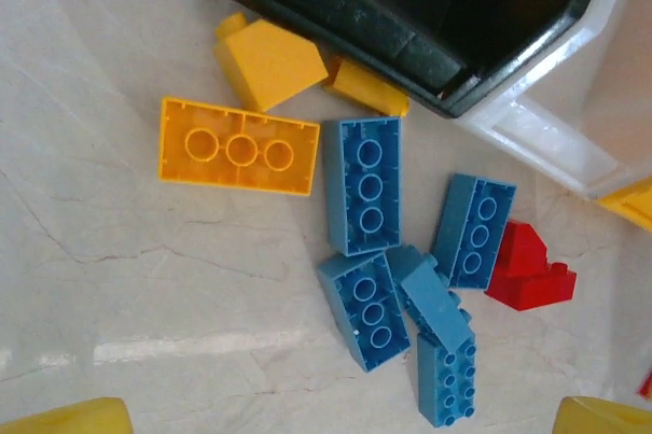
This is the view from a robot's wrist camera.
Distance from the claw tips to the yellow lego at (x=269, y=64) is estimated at 13 cm.
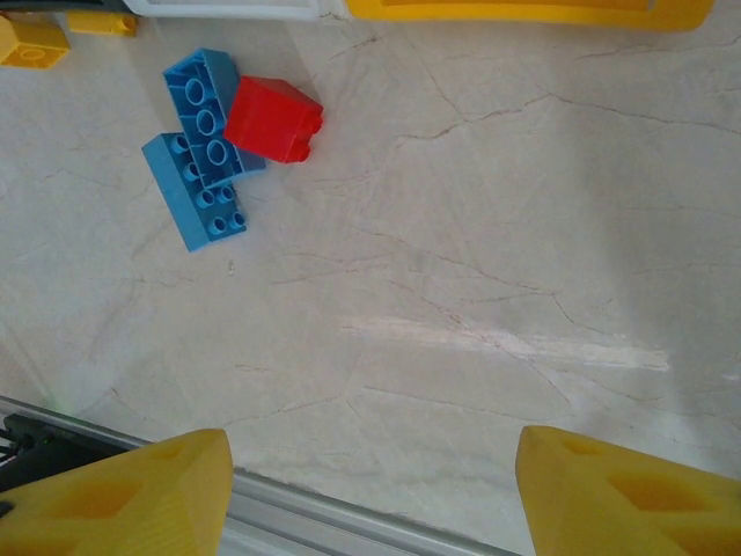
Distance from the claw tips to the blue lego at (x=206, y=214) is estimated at 20 cm.
